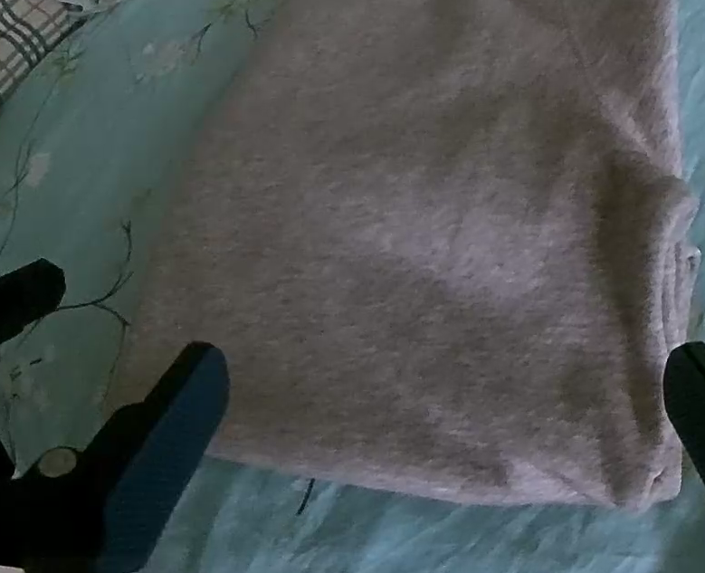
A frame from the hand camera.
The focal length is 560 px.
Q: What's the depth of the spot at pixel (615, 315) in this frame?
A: ~16.7 cm
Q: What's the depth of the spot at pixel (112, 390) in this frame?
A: ~22.8 cm
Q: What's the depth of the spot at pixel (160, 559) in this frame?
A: ~20.4 cm
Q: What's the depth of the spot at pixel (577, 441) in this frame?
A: ~15.3 cm
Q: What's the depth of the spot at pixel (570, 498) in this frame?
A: ~15.3 cm
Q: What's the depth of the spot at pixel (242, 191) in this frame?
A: ~23.2 cm
